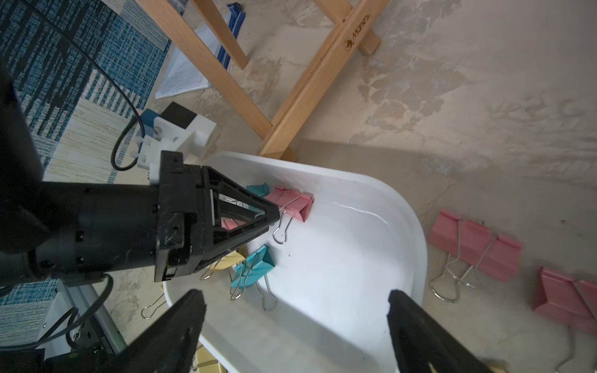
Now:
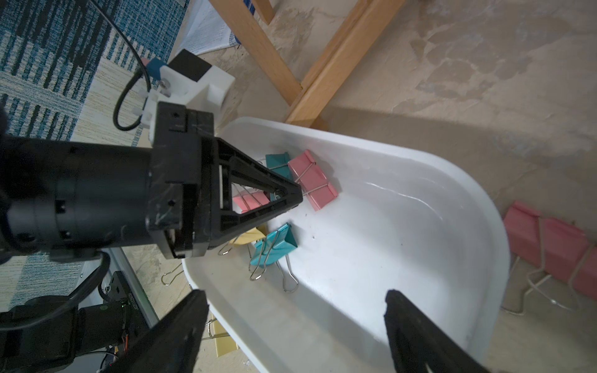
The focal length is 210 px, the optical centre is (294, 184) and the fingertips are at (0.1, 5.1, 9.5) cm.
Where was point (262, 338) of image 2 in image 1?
[244, 355]
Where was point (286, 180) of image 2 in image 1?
[265, 201]
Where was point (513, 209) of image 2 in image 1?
[441, 216]
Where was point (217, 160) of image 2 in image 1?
[207, 186]
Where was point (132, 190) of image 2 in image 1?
[139, 220]
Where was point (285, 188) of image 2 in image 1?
[265, 207]
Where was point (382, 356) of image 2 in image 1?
[356, 358]
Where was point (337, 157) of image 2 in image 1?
[306, 183]
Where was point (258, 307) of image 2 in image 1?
[239, 328]
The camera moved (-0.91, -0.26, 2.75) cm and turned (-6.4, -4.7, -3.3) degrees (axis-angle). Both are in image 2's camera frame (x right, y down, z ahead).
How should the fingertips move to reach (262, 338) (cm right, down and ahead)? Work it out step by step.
In image 1: (244, 355)
Lens distortion: small
With the camera's turn undone = (244, 355) rotated by (6.4, 4.7, 3.3) degrees = (257, 314)
Disparity in y = 314 − 338 = -24 px
Pixels from centre = 314 − 184 = 130 px
Depth = (focal length × move down − pixels from centre × move ahead) / disparity = (210 × (-0.26) − 130 × 2.75) / (-24) = (-54.6 − 357.5) / (-24) = -412.1 / (-24) = 17.2 cm
Right of the camera ≈ -2.7 cm
Down from the camera ≈ 11.8 cm
Offset = (right, down, depth) − fingertips = (-2.7, 11.8, 17.2) − (0.1, 5.1, 9.5) = (-2.8, 6.7, 7.7) cm
Would the fingertips close on that exact spot? no
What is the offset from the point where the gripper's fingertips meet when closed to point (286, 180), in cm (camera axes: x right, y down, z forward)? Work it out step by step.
In image 1: (265, 201)
Lens distortion: small
With the camera's turn undone = (265, 201) rotated by (6.4, 4.7, 3.3) degrees = (282, 176)
Disparity in x = 282 − 286 = -4 px, too small to triangulate
Depth by eye ≈ 16.8 cm
Right of the camera = (x − centre x) × depth / focal length = (286 − 294) × 16.8 / 210 = -0.6 cm
Down from the camera = (y − centre y) × depth / focal length = (180 − 184) × 16.8 / 210 = -0.3 cm
Offset = (right, down, depth) − fingertips = (-0.6, -0.3, 16.8) − (0.1, 5.1, 9.5) = (-0.7, -5.4, 7.3) cm
Would the fingertips close on that exact spot? no
